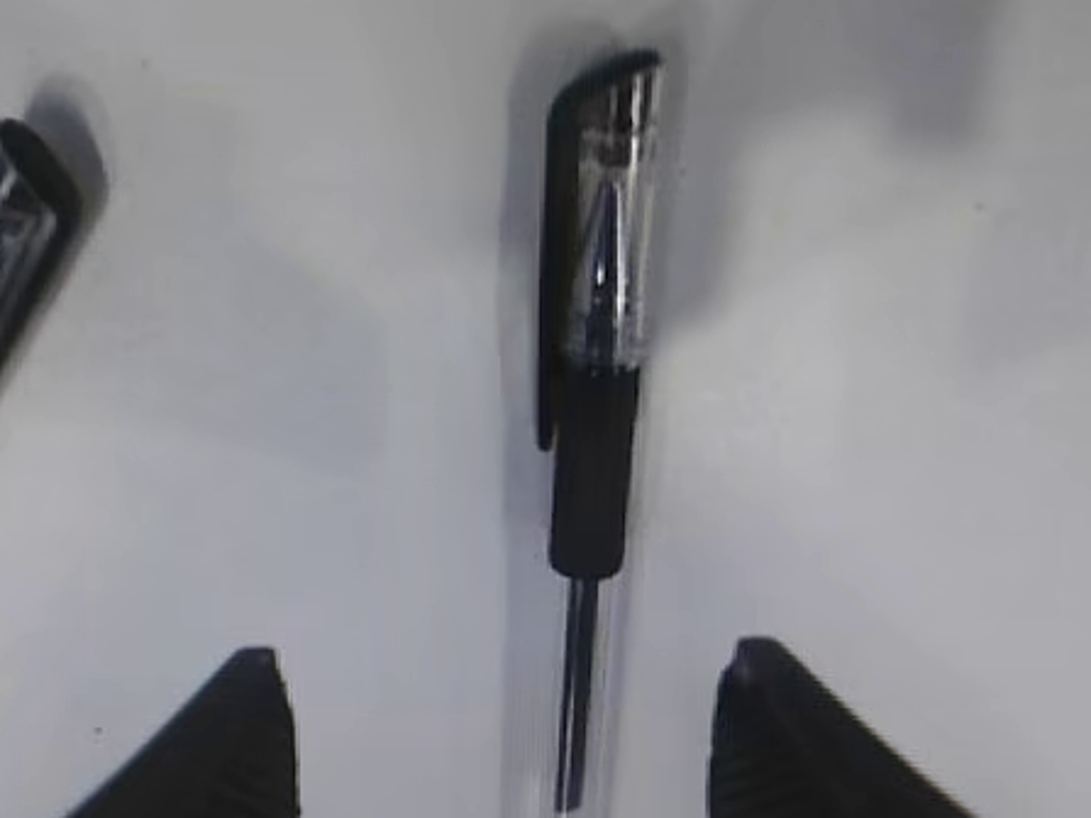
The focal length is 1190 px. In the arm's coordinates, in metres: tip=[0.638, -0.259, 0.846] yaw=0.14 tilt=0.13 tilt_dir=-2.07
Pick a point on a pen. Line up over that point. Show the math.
Pen: at (606, 113)
Spot straight below the gripper: (515, 433)
Error right in the image ~ 0.010 m
Error up in the image ~ 0.044 m
Image right, in the arm's axes = (cos(yaw), sin(yaw)) = (cos(0.14), sin(0.14)) = (0.990, 0.140)
Image up, in the arm's axes = (-sin(yaw), cos(yaw)) = (-0.140, 0.990)
Move = error right * image right + error up * image up = 0.010 * (0.990, 0.140) + 0.044 * (-0.140, 0.990) = (0.004, 0.045) m
New position = tip + move = (0.638, -0.259) + (0.004, 0.045) = (0.642, -0.214) m
Distance to move = sqrt(0.004**2 + 0.045**2) = 0.045 m
Lined up to begin with (within 0.02 m)? 0.045 >= 0.02, so no
